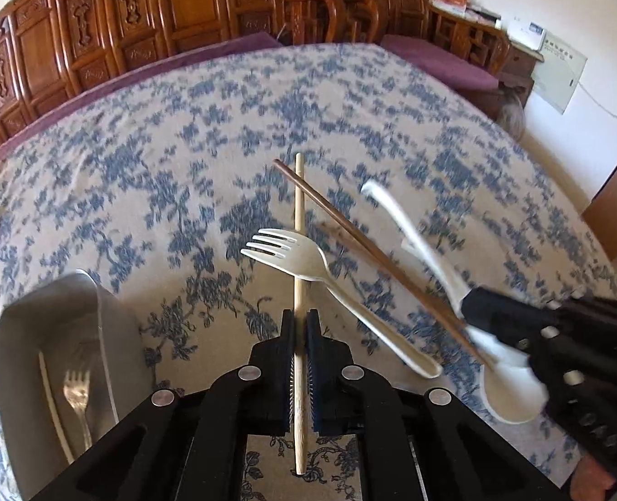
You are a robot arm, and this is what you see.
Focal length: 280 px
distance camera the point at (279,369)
about 8.3 centimeters
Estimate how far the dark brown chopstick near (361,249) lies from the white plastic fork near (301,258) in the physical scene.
about 8.6 centimeters
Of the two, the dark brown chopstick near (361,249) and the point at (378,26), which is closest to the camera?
the dark brown chopstick near (361,249)
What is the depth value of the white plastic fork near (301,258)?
about 14.0 centimeters
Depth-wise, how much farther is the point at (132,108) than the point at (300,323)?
about 23.2 centimeters
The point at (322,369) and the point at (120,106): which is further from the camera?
the point at (120,106)
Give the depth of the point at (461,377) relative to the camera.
about 15.9 centimeters
